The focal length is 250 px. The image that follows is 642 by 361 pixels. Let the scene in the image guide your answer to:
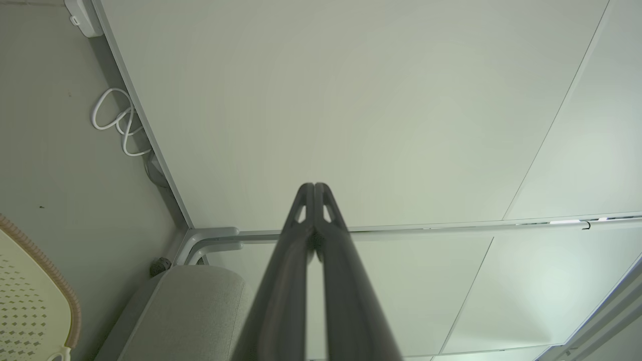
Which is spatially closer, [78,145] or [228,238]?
[78,145]

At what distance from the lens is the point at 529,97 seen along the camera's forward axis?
658 mm

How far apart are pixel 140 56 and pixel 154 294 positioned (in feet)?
1.958

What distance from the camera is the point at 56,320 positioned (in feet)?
1.162

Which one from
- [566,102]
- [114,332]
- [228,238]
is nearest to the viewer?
[114,332]

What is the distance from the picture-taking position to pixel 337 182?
80.6 centimetres

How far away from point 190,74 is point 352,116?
17.12 inches

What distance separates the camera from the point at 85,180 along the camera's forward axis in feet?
1.838

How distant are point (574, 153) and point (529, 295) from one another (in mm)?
778

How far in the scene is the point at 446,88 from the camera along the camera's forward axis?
25.50 inches

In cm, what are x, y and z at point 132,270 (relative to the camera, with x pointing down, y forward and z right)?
(28.5, 69.0, -54.5)

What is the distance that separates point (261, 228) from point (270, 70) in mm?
569

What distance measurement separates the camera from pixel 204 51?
23.10 inches

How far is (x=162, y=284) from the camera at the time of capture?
0.631m

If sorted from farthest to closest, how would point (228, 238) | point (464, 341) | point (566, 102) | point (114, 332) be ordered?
point (464, 341) → point (228, 238) → point (566, 102) → point (114, 332)

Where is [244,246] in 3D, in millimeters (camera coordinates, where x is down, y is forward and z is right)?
(298, 974, -302)

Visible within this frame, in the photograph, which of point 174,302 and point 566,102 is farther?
point 566,102

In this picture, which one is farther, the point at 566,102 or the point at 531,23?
the point at 566,102

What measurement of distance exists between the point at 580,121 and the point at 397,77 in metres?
0.589

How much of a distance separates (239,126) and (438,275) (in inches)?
39.08

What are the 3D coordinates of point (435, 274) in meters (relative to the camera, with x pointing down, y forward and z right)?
(0.439, 1.040, 0.495)

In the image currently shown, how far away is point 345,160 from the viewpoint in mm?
764

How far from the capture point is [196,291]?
0.618 metres
